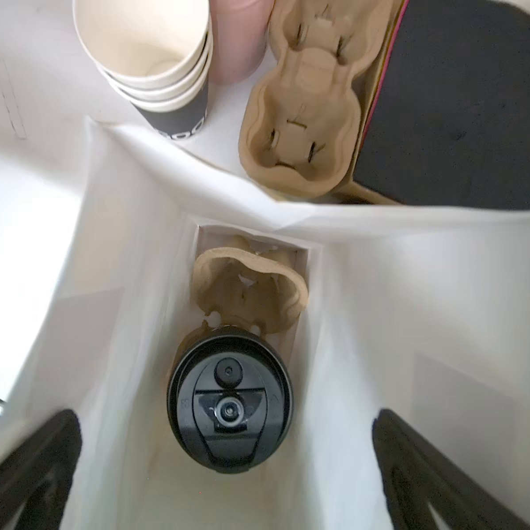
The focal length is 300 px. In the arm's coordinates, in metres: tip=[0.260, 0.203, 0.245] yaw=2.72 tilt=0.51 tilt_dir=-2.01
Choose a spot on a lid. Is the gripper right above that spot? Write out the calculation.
Lid: pixel (230, 403)
Going straight down, the gripper lands at: (222, 359)
Gap right in the picture: about 0.005 m
Gap up in the picture: about -0.023 m
Picture right, in the arm's axes = (cos(yaw), sin(yaw)) = (cos(2.72), sin(2.72)) = (-0.912, 0.409)
Picture up, in the arm's axes = (-sin(yaw), cos(yaw)) = (-0.409, -0.912)
Move = gap right * picture right + gap up * picture up = 0.005 * (-0.912, 0.409) + (-0.023) * (-0.409, -0.912) = (0.005, 0.023) m
New position = tip + move = (0.260, 0.203) + (0.005, 0.023) = (0.265, 0.226) m
Distance to move = sqrt(0.005^2 + 0.023^2) = 0.024 m
Lined up (within 0.02 m)? 0.024 >= 0.02, so no
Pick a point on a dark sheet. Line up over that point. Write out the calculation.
Dark sheet: pixel (480, 105)
Going straight down, the gripper lands at: (222, 359)
Gap right in the picture: about 0.245 m
Gap up in the picture: about 0.199 m
Picture right, in the arm's axes = (cos(yaw), sin(yaw)) = (cos(2.72), sin(2.72)) = (-0.912, 0.409)
Picture up, in the arm's axes = (-sin(yaw), cos(yaw)) = (-0.409, -0.912)
Move = gap right * picture right + gap up * picture up = 0.245 * (-0.912, 0.409) + 0.199 * (-0.409, -0.912) = (-0.305, -0.081) m
New position = tip + move = (0.260, 0.203) + (-0.305, -0.081) = (-0.045, 0.122) m
Distance to move = sqrt((-0.305)^2 + (-0.081)^2) = 0.316 m
Lined up to begin with (within 0.02 m)? 0.316 >= 0.02, so no
